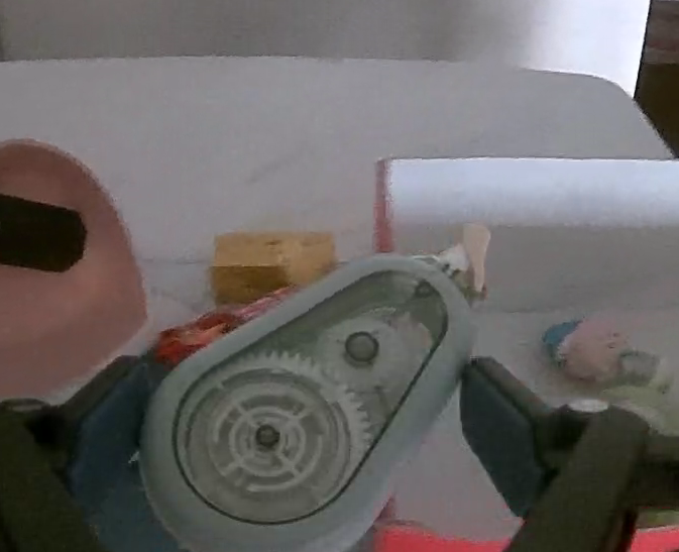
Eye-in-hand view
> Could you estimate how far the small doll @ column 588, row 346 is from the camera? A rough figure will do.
36 cm
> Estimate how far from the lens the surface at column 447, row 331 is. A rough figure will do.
13 cm
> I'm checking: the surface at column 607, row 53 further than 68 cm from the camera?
yep
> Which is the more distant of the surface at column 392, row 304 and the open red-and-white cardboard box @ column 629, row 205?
the open red-and-white cardboard box @ column 629, row 205
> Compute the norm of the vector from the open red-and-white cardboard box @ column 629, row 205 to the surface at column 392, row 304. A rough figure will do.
27 cm
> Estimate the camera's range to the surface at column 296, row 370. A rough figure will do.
12 cm
